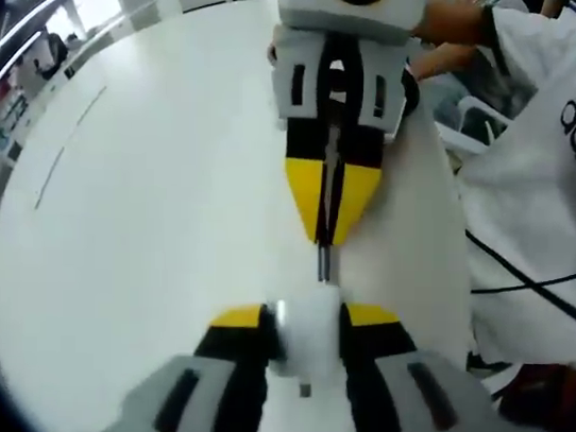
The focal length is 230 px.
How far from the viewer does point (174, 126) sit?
0.21m

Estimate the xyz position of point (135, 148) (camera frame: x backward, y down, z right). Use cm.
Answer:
(-20.3, -7.3, -17.5)

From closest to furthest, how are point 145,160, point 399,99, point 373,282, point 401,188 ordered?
point 399,99 < point 373,282 < point 401,188 < point 145,160

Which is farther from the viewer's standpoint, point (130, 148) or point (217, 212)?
point (130, 148)

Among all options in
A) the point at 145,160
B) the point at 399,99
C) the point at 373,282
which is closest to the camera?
the point at 399,99

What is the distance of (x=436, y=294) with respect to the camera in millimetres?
125

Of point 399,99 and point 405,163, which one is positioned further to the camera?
point 405,163

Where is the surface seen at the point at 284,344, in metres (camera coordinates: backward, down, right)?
(-0.094, 0.061, -0.003)

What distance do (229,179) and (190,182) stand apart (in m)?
0.04

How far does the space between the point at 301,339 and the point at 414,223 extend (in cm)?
11.4

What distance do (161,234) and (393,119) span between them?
184 mm

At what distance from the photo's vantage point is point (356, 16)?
0.08m

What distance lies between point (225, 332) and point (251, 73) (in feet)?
0.88

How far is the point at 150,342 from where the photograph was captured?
0.13 metres

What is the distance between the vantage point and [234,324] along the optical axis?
8.6 cm

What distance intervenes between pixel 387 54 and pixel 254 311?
0.16 metres

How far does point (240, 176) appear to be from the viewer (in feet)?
0.57

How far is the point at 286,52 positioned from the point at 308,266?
0.439 feet

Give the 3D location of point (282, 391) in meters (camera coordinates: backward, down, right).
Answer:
(-0.111, 0.113, -0.006)

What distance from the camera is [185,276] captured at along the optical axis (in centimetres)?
14.6

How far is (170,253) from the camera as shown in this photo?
0.15 m

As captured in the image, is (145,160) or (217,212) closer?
(217,212)

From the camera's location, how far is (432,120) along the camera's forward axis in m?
0.18
